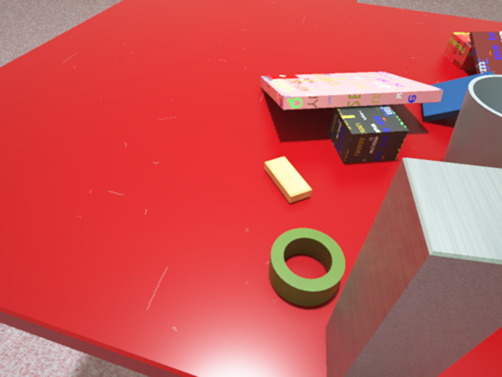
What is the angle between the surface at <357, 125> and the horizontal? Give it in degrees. 0
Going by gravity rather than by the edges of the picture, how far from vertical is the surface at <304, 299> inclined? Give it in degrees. 0
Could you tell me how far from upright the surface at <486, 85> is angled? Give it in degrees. 9
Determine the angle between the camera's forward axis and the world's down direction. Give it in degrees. 45
